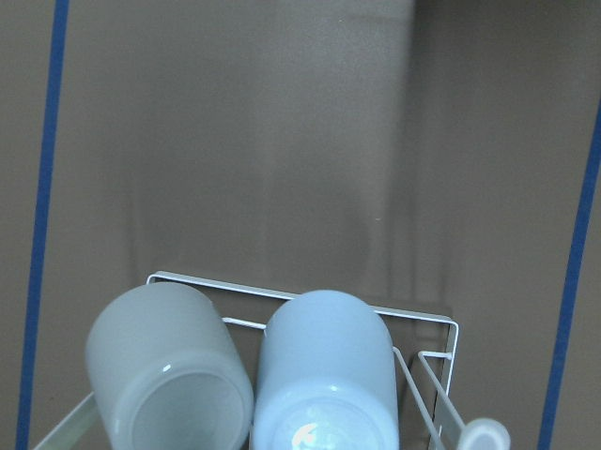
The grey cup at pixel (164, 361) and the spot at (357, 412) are 7.7 cm apart.
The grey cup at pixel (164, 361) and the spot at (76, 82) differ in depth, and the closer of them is the grey cup at pixel (164, 361).
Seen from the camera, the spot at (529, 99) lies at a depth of 31.6 cm.
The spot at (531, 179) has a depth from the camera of 32.0 cm.
